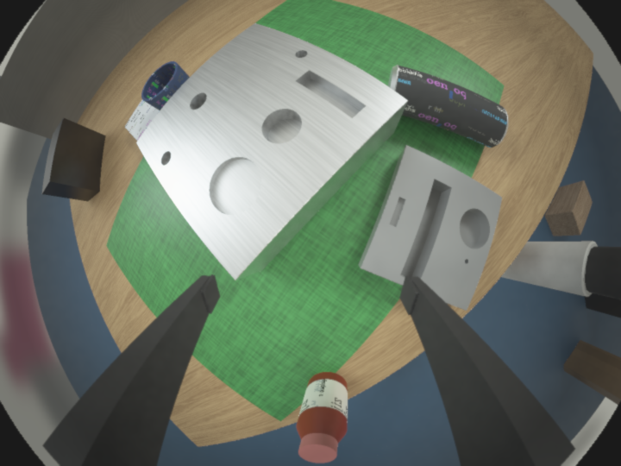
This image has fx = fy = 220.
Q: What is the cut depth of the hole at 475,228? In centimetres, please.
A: 1.7
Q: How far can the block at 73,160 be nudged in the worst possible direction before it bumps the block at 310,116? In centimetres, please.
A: 20.9
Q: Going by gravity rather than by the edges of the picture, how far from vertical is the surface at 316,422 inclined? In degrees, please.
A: 26
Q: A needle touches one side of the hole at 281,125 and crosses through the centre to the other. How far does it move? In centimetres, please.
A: 3.3
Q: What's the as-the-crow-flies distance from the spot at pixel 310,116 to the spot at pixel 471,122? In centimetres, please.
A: 15.7
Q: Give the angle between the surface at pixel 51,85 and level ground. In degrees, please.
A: 90
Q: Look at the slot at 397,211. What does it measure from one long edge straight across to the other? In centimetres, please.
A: 0.7
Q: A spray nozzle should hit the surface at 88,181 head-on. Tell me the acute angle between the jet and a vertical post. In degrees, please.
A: 90
